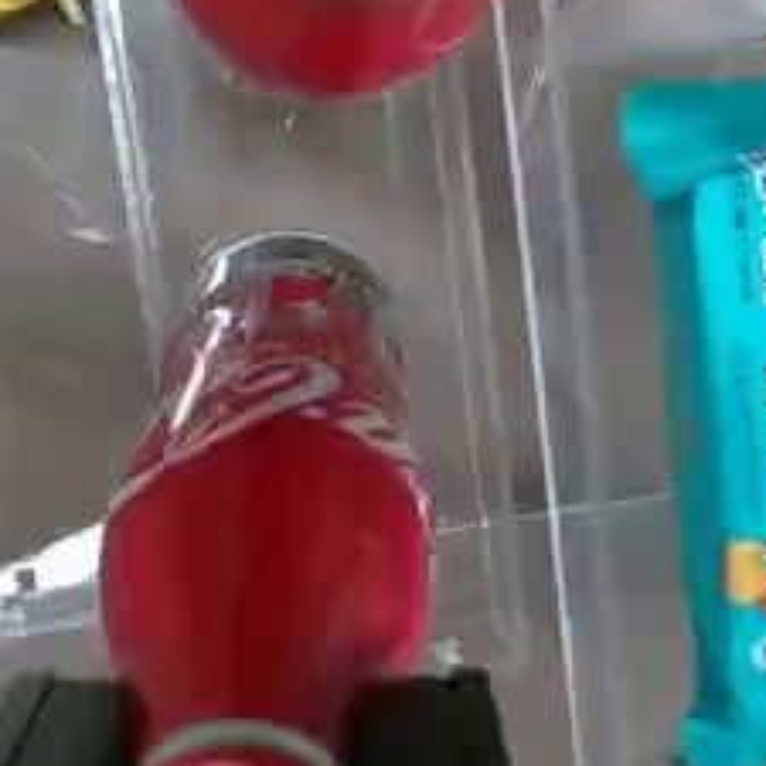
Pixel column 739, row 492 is 0.185 metres above the table.
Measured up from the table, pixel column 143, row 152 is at 0.000 metres.
